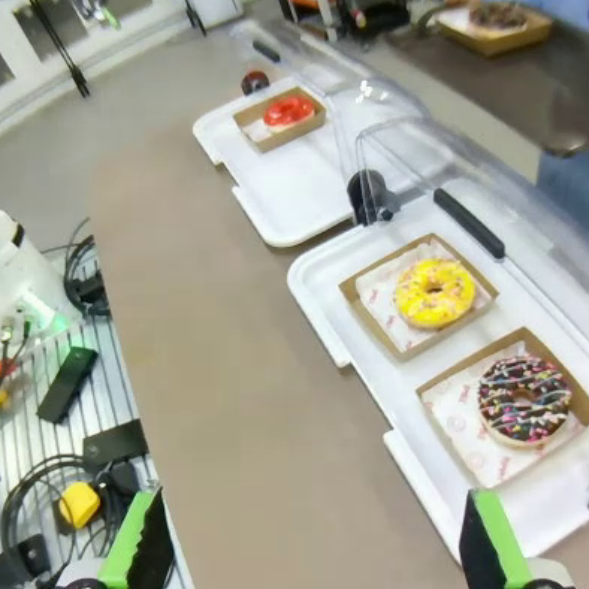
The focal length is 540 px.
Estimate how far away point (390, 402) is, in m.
0.570
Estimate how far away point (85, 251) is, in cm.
108.3
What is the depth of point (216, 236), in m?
0.802
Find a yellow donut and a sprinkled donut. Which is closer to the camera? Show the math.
Yellow donut: at (435, 289), depth ≈ 61.0 cm
Sprinkled donut: at (522, 390), depth ≈ 49.7 cm
Depths: 49.7 < 61.0
Closer: sprinkled donut
